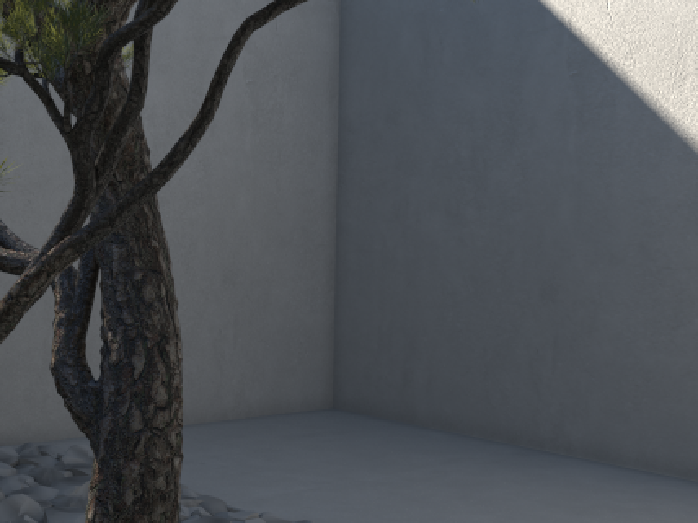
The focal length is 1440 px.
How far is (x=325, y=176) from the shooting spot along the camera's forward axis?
668 centimetres

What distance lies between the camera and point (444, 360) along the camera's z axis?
6.27 meters

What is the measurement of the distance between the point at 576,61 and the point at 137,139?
3.50 metres

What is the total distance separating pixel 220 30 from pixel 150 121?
547 millimetres

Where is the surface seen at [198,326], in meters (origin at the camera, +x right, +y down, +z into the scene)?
(-0.65, 0.28, 6.23)

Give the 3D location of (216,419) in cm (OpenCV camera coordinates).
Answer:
(-58, 70, 632)

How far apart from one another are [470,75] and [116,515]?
404 cm

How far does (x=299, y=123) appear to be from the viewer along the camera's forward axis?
6556mm

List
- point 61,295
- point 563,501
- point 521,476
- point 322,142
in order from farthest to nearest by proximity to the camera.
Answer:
point 322,142 → point 521,476 → point 563,501 → point 61,295

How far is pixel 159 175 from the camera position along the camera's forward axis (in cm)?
190

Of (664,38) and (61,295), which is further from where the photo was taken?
(664,38)

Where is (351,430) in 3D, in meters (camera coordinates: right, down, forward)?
(0.01, 0.72, 6.20)

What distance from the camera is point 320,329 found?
671cm

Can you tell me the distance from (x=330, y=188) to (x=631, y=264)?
1.65 m

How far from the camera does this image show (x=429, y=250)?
6314mm

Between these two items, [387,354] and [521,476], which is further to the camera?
[387,354]

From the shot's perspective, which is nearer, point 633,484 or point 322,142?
point 633,484

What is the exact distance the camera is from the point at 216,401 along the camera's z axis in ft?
20.7

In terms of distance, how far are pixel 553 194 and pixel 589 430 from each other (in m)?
0.93

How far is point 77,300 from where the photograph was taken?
252 cm

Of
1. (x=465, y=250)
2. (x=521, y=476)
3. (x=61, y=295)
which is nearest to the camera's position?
(x=61, y=295)

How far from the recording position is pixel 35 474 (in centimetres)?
503

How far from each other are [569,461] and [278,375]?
4.85 feet
